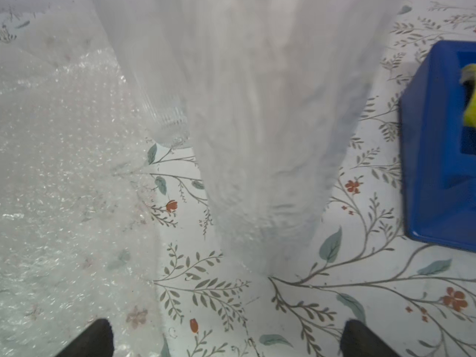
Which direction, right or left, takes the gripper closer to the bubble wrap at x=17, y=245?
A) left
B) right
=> A)
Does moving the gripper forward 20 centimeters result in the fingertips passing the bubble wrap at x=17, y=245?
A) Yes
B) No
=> A)
